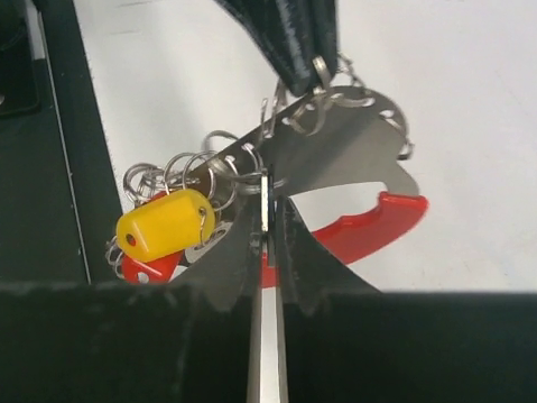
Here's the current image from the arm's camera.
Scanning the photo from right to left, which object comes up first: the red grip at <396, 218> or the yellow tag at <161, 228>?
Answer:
The red grip
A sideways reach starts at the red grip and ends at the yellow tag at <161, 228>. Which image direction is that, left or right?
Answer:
Left
